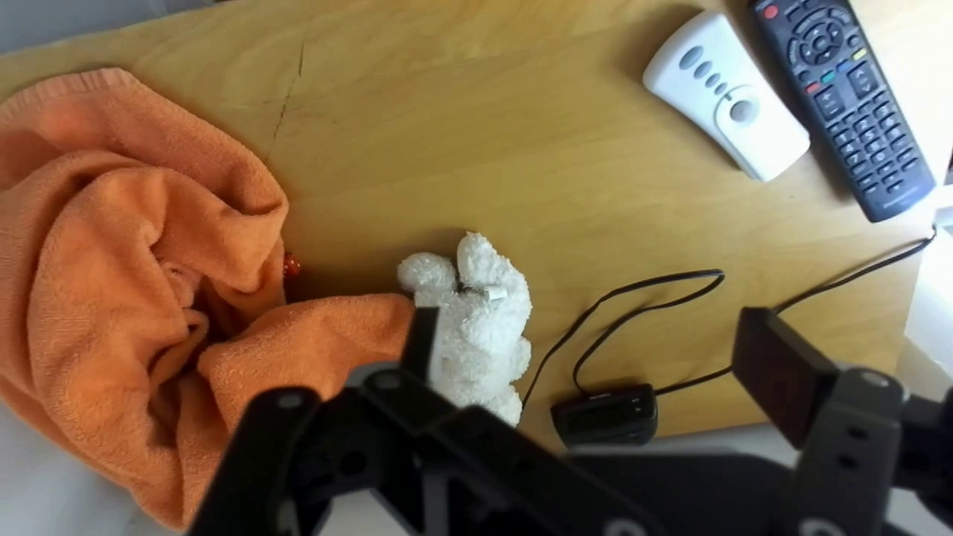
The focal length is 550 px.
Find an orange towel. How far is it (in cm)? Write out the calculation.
Pixel: (153, 332)
Edges: (22, 417), (261, 163)
Apparent size = √((261 - 22)² + (417 - 163)²) = 349 px
Real size ≈ 26.8 cm
Distance = focal length × real size / apparent size = 550 × 26.8 / 349 = 42.2 cm
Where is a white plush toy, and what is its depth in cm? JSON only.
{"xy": [481, 300], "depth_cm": 42.1}
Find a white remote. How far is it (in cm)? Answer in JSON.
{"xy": [703, 75], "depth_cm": 35.4}
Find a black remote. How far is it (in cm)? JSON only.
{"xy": [812, 30], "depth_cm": 34.5}
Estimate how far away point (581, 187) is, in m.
0.427
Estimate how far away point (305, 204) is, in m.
0.433
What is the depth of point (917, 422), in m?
0.111
